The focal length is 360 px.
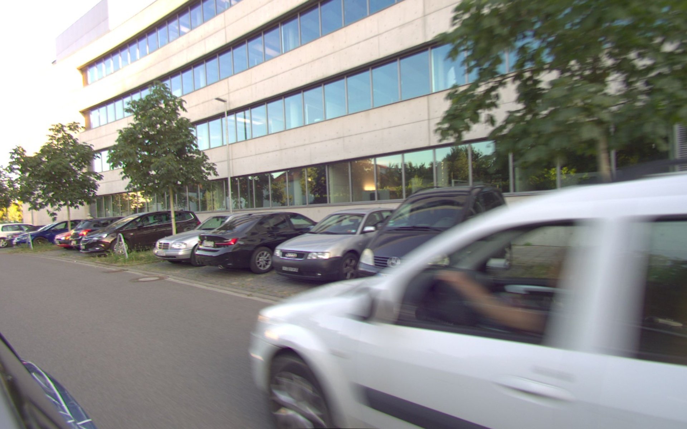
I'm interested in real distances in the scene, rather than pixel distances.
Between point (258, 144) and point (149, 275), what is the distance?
32.2ft

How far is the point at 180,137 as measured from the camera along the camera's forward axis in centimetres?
1254

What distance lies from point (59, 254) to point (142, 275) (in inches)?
379

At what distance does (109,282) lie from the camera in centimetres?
843

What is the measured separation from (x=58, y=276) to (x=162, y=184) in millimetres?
4941

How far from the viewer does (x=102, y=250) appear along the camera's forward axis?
13.1 m

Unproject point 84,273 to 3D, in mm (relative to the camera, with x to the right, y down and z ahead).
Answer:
(-7241, 1670, 10192)

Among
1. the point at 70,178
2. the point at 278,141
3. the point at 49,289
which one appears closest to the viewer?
the point at 49,289

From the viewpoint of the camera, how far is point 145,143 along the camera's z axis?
12.8 m

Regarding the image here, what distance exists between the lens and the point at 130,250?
13887mm

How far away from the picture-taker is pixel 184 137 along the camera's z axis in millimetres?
12208

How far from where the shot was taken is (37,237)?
19372 millimetres

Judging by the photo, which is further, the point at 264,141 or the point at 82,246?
the point at 264,141

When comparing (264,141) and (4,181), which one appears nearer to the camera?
(264,141)

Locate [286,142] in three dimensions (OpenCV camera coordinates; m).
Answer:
(-2.39, -3.21, 16.64)

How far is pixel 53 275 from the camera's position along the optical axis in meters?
9.92

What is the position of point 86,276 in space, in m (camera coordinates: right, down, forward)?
(-6.81, 1.65, 9.64)

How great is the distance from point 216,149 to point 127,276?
1185 centimetres

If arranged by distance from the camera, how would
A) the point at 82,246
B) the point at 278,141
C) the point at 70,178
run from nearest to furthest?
the point at 82,246, the point at 278,141, the point at 70,178

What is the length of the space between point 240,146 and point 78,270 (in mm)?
9810

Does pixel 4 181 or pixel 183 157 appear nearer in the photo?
pixel 183 157

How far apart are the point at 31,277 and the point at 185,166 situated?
5245mm

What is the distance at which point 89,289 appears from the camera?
762 cm
